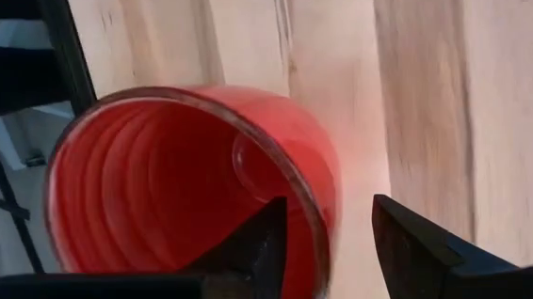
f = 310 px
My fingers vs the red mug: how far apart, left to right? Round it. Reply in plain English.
7 cm to the left, roughly.
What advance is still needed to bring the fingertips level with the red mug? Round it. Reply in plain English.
4 cm along the approach axis.
